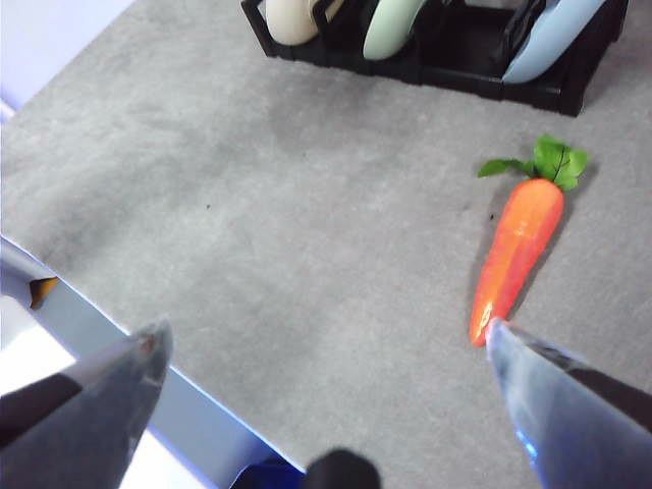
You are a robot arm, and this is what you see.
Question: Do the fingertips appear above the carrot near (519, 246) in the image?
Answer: no

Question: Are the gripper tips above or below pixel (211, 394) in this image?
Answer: above

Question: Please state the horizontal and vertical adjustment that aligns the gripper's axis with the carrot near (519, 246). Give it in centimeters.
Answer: 14.1 to the right, then 5.7 down

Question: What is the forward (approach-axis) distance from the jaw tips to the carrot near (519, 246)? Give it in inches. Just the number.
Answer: 8.3

